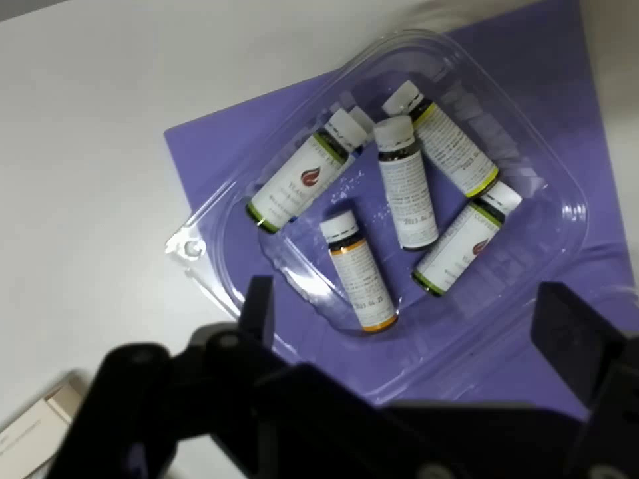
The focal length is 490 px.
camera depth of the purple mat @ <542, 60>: 0.291 m
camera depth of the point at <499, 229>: 0.295 m
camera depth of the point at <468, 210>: 0.294 m
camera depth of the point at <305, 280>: 0.328 m
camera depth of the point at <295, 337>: 0.337 m
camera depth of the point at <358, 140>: 0.266 m
